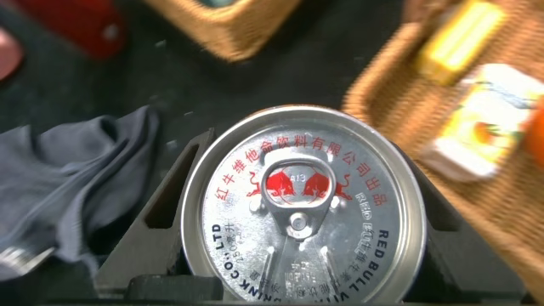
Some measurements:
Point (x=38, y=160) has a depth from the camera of 24 centimeters.
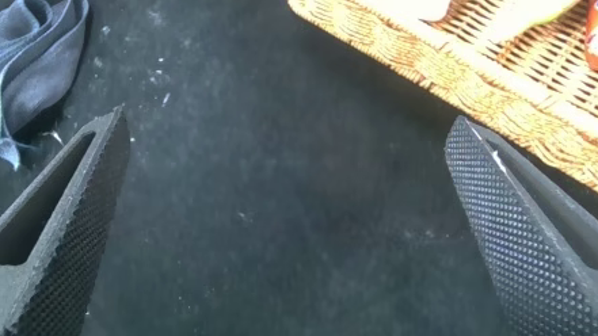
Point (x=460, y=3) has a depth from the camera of 30 centimeters.
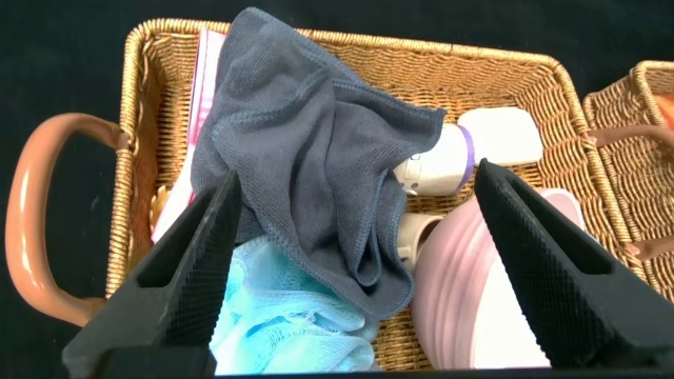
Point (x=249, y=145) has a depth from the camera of 17 centimeters.
